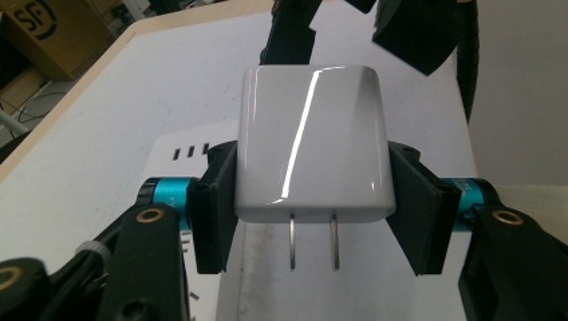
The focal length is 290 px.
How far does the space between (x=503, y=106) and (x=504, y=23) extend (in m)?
0.483

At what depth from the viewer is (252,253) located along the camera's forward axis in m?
0.211

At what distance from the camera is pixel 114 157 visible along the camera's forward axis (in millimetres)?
327

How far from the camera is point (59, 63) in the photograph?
2.203m

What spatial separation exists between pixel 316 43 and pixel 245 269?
0.275 metres

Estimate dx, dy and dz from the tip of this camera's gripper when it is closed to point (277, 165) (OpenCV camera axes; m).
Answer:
(-0.011, -0.006, -0.024)

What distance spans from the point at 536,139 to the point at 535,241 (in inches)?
41.97

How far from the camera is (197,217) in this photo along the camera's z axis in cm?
7.6

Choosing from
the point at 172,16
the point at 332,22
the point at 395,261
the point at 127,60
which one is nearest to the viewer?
the point at 395,261

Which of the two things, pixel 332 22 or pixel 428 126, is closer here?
pixel 428 126

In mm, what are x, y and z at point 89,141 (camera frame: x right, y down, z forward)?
(-244, -25, 362)

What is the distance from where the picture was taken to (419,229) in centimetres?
7.6

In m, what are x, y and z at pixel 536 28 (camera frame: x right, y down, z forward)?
(0.977, -0.512, 1.120)

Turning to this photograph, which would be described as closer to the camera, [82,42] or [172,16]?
[172,16]

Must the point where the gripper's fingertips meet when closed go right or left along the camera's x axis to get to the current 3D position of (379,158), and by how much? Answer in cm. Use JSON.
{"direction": "right", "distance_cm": 2.0}

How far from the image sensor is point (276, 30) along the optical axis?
136 millimetres

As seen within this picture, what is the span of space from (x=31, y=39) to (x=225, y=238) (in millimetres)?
2792

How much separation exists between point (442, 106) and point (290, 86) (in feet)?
0.644

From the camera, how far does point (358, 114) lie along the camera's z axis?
9.7 cm

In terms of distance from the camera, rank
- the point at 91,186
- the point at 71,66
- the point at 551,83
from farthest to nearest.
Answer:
the point at 71,66
the point at 551,83
the point at 91,186

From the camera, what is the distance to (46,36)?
83.26 inches

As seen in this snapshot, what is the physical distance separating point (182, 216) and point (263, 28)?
39.5 cm

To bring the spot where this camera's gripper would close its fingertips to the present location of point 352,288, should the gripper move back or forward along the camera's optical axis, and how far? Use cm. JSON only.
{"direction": "forward", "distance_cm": 6.6}

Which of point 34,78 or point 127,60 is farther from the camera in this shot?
point 34,78

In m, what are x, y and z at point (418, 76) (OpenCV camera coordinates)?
(0.128, -0.080, 0.275)

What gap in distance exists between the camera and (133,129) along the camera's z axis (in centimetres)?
35.1

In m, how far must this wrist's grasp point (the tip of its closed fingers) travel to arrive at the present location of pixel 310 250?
0.104
